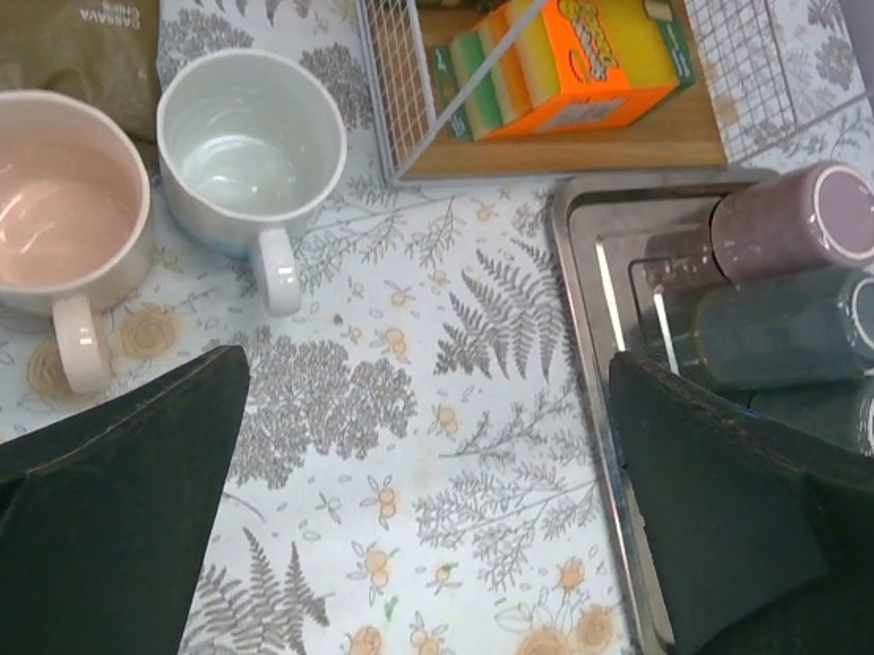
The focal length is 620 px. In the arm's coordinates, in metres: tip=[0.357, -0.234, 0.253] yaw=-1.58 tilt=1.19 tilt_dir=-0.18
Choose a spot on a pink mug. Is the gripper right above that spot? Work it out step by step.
Pink mug: pixel (38, 204)
Spot straight below the gripper: (273, 418)
Gap right in the image ≈ -0.133 m
Gap up in the image ≈ 0.106 m
Image right, in the arm's axes = (cos(yaw), sin(yaw)) = (cos(-1.58), sin(-1.58)) = (-0.009, -1.000)
Image up, in the arm's axes = (-sin(yaw), cos(yaw)) = (1.000, -0.009)
Move = gap right · image right + gap up · image up = -0.133 · (-0.009, -1.000) + 0.106 · (1.000, -0.009) = (0.107, 0.132) m
Goal = tip + move = (0.357, -0.234) + (0.107, 0.132) = (0.464, -0.102) m
Length of the move = √(0.107² + 0.132²) = 0.170 m
Lined up (within 0.02 m)? 0.170 ≥ 0.02, so no
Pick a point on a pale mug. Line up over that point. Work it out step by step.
Pale mug: pixel (246, 141)
Spot straight below the gripper: (273, 418)
Gap right in the image ≈ -0.031 m
Gap up in the image ≈ 0.164 m
Image right, in the arm's axes = (cos(yaw), sin(yaw)) = (cos(-1.58), sin(-1.58)) = (-0.009, -1.000)
Image up, in the arm's axes = (-sin(yaw), cos(yaw)) = (1.000, -0.009)
Move = gap right · image right + gap up · image up = -0.031 · (-0.009, -1.000) + 0.164 · (1.000, -0.009) = (0.164, 0.030) m
Goal = tip + move = (0.357, -0.234) + (0.164, 0.030) = (0.521, -0.204) m
Length of the move = √(0.164² + 0.030²) = 0.167 m
Lined up to begin with (within 0.02 m)? 0.167 ≥ 0.02, so no
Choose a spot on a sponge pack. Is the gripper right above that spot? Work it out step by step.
Sponge pack: pixel (587, 52)
Spot straight below the gripper: (273, 418)
Gap right in the image ≈ 0.160 m
Gap up in the image ≈ 0.223 m
Image right, in the arm's axes = (cos(yaw), sin(yaw)) = (cos(-1.58), sin(-1.58)) = (-0.009, -1.000)
Image up, in the arm's axes = (-sin(yaw), cos(yaw)) = (1.000, -0.009)
Move = gap right · image right + gap up · image up = 0.160 · (-0.009, -1.000) + 0.223 · (1.000, -0.009) = (0.222, -0.162) m
Goal = tip + move = (0.357, -0.234) + (0.222, -0.162) = (0.579, -0.396) m
Length of the move = √(0.222² + (-0.162)²) = 0.275 m
Lined up (within 0.02 m)? 0.275 ≥ 0.02, so no
